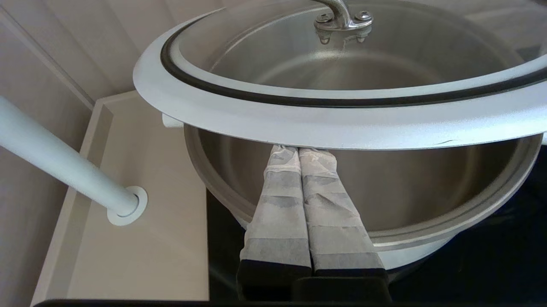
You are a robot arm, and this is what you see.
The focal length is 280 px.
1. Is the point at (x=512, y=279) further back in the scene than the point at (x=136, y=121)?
No.
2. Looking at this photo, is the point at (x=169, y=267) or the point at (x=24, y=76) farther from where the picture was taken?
The point at (x=24, y=76).
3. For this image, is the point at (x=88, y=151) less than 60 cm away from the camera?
Yes.
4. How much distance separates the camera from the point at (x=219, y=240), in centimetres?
About 32.6 cm.
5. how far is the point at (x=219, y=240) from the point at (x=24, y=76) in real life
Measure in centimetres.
About 36.7 cm.
